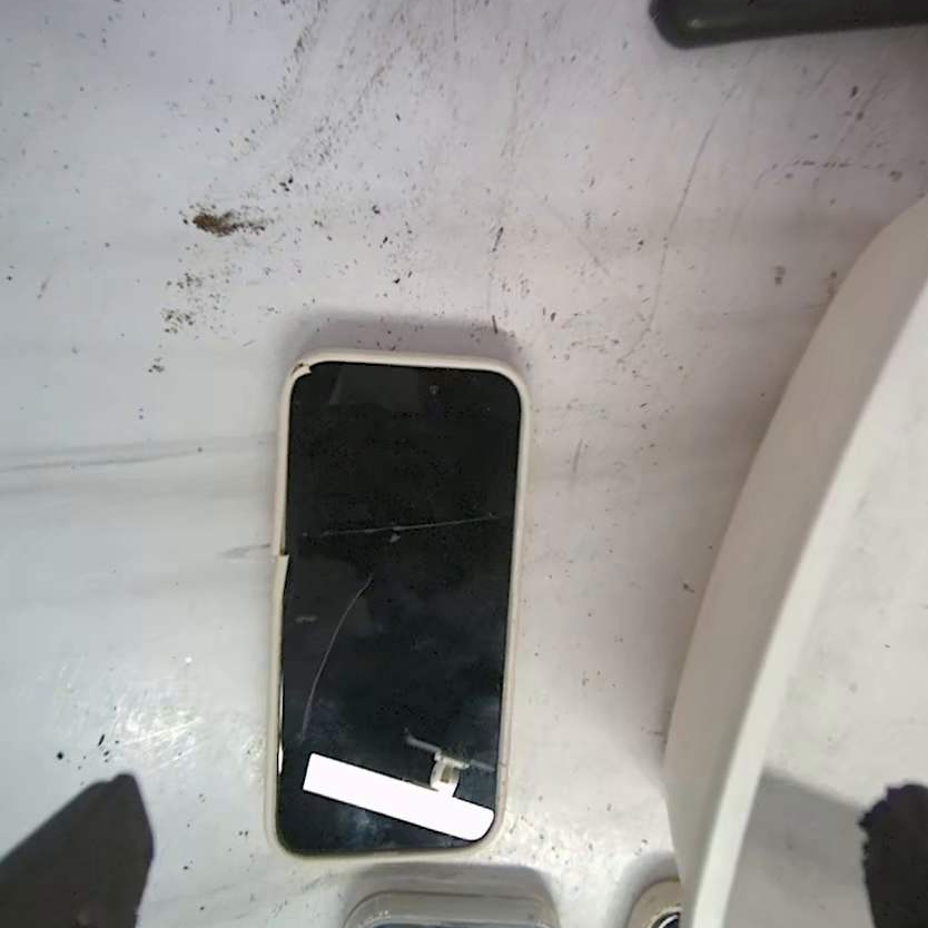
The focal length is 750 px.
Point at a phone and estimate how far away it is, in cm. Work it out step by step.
Location: (404, 432)
Endpoints: (382, 853), (408, 356)
Size in pixels = √((408 − 382)² + (853 − 356)²) = 498 px
Actual size ≈ 15.2 cm
Distance = focal length × actual size ÷ size in pixels = 750 × 15.2 ÷ 498 = 22.9 cm
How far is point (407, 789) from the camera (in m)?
0.243
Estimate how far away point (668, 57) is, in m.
0.239
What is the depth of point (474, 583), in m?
0.236
